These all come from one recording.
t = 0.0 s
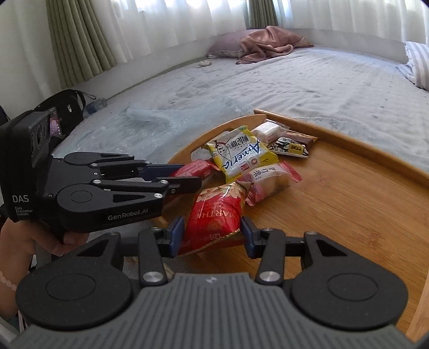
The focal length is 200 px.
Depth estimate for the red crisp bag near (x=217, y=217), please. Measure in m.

0.128

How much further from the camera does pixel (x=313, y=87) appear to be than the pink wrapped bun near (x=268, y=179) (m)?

0.254

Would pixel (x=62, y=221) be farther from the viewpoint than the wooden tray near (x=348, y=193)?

No

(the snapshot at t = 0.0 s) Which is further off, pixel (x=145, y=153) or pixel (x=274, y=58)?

pixel (x=274, y=58)

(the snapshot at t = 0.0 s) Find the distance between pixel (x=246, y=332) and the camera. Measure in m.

0.035

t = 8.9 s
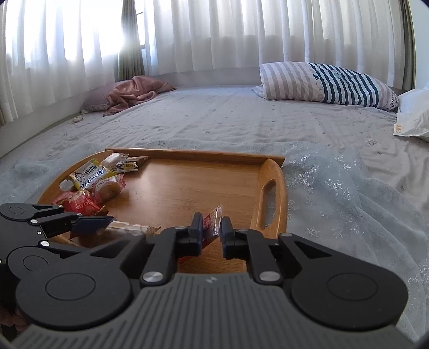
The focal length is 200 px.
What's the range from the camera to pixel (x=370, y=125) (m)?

0.568

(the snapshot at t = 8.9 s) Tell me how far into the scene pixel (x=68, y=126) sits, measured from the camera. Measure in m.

0.824

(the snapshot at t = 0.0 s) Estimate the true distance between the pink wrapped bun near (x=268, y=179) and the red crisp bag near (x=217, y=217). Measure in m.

0.093

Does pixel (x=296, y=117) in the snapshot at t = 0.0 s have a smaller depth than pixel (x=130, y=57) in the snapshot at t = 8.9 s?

Yes

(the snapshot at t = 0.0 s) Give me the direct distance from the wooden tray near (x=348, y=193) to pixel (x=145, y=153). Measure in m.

0.301

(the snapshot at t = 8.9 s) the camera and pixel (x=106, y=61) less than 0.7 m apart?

No

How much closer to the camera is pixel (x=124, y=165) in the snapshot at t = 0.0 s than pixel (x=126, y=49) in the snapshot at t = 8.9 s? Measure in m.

1.081

